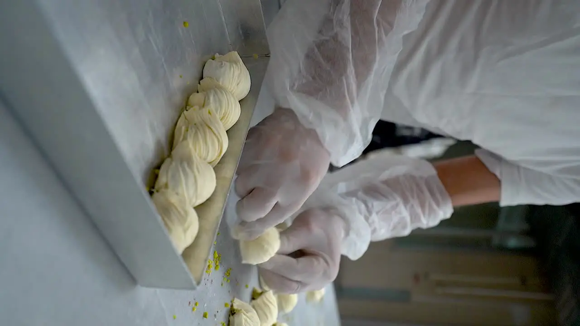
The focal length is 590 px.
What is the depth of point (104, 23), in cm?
47.4
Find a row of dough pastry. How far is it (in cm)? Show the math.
Position in the image: (199, 147)
Opposite edges: (171, 239), (234, 51)
Size in pixels = √((234 − 171)² + (239 − 51)²) = 198 px
True size ≈ 18.7 cm
Distance = focal length × true size ÷ size in pixels = 590 × 18.7 ÷ 198 = 55.7 cm
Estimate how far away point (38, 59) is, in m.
0.405
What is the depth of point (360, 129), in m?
0.674
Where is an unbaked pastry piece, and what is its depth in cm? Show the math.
Position in the image: (177, 218)
Opposite edges: (162, 189), (190, 244)
Size in pixels = √((190 − 162)² + (244 − 189)²) = 62 px
True size ≈ 5.3 cm
Distance = focal length × true size ÷ size in pixels = 590 × 5.3 ÷ 62 = 50.4 cm
